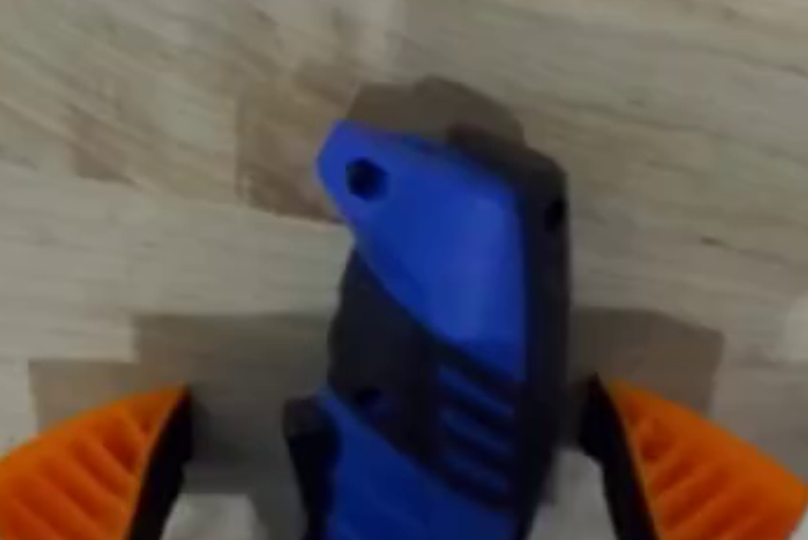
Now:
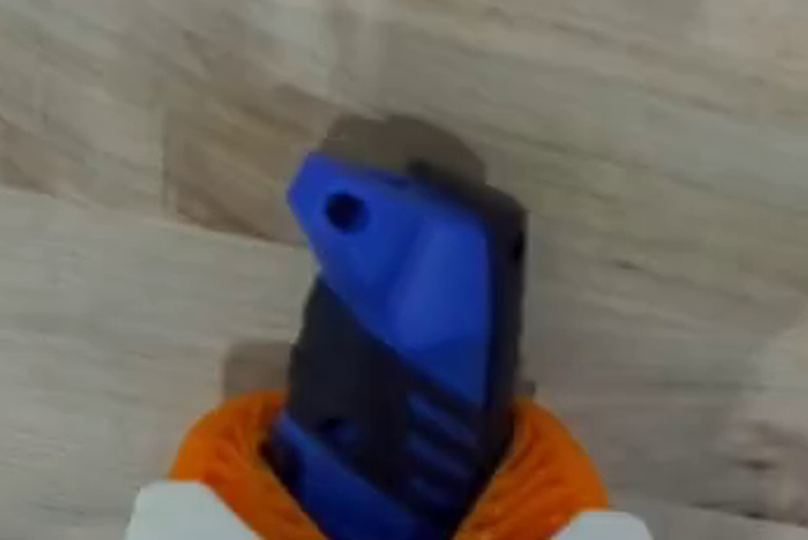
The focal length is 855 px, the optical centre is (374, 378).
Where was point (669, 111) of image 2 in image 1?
[759, 79]
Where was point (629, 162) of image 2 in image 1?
[716, 134]
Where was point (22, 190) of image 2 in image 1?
[97, 181]
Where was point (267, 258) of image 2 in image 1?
[341, 242]
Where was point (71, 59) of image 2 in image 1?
[143, 46]
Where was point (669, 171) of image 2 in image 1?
[757, 142]
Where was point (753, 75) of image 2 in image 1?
out of view
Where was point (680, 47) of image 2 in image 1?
[772, 12]
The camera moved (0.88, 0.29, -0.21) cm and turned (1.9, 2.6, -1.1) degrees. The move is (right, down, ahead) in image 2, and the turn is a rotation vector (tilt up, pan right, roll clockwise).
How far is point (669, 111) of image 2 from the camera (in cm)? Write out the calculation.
In image 1: (759, 79)
Lens distortion: small
Without the rotation = (759, 79) rotated by (-1.9, -2.6, 1.1) degrees = (715, 123)
Parallax in x = 715 - 669 = 46 px
Pixels from centre = 715 - 374 = 341 px
Depth = (focal length * move right - pixels from centre * move ahead) / parallax = (855 * 0.88 - 341 * (-0.21)) / 46 = (752.4 - (-71.61)) / 46 = 824.01 / 46 = 17.9 cm
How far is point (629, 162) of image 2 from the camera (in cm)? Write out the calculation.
In image 1: (716, 134)
Lens distortion: small
Without the rotation = (716, 134) rotated by (-1.9, -2.6, 1.1) degrees = (673, 174)
Parallax in x = 673 - 629 = 44 px
Pixels from centre = 673 - 374 = 299 px
Depth = (focal length * move right - pixels from centre * move ahead) / parallax = (855 * 0.88 - 299 * (-0.21)) / 44 = (752.4 - (-62.79)) / 44 = 815.19 / 44 = 18.5 cm
